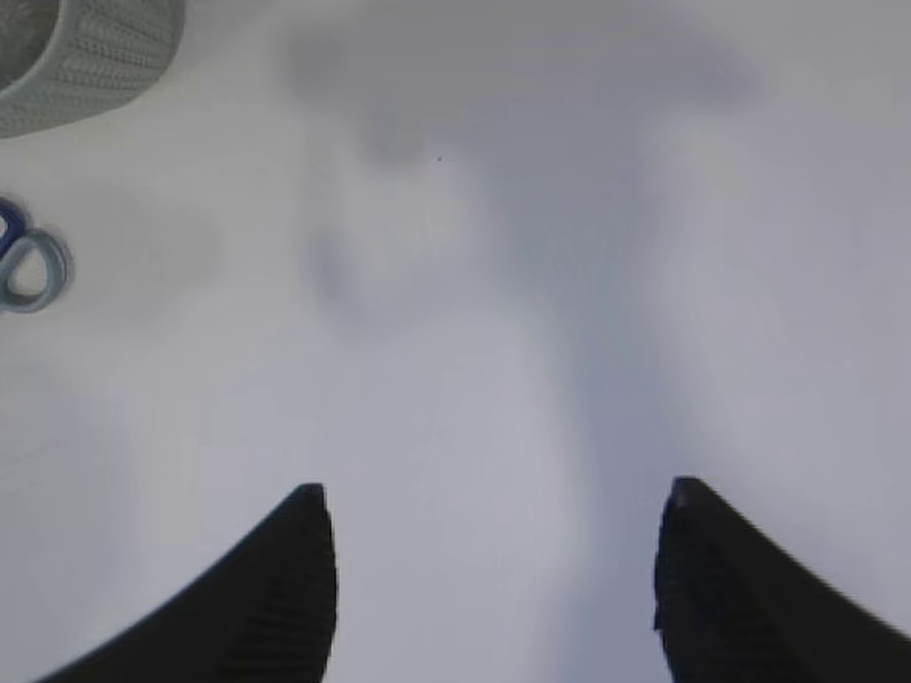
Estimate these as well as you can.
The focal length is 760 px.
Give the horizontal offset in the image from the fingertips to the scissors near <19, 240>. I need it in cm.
Around 19.0 centimeters to the left.
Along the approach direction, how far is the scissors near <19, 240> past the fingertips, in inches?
That'd be 8.3 inches.
